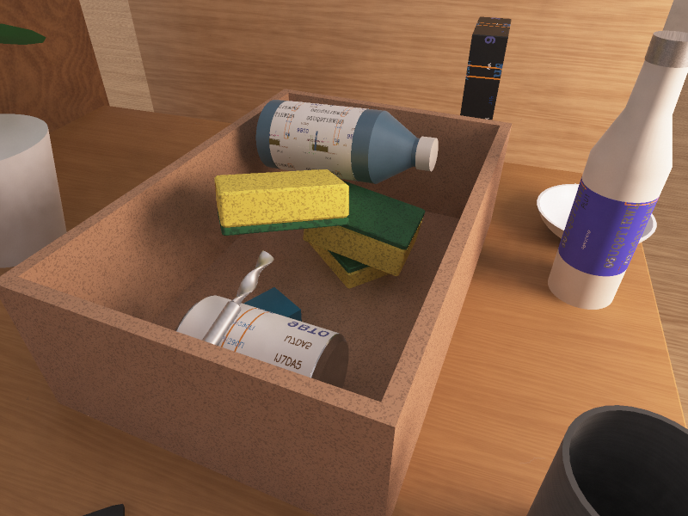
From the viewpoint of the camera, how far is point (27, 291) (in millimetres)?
299

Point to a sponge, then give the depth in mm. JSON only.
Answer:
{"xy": [280, 201], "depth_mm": 376}

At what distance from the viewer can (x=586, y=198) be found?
41.5 cm

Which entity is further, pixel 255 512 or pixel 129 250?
pixel 129 250

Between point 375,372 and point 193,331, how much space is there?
14.7cm

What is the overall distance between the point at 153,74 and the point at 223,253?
620 mm

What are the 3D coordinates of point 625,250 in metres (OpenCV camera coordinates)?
(0.238, -0.006, 0.422)

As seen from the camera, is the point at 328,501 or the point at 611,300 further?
the point at 611,300

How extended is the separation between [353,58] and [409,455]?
683 millimetres

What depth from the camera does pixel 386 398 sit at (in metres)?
0.239

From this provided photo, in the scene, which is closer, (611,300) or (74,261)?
(74,261)

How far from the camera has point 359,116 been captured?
450 millimetres

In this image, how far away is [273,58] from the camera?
2.869 feet

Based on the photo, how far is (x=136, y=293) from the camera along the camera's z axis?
41.5 centimetres

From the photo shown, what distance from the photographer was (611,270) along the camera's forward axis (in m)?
0.434

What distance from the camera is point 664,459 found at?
9.85 inches

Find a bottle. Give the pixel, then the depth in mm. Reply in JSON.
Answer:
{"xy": [340, 141], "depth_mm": 449}

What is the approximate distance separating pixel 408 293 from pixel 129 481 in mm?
274

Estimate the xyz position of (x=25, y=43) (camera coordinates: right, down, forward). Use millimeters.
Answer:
(-359, -242, 561)
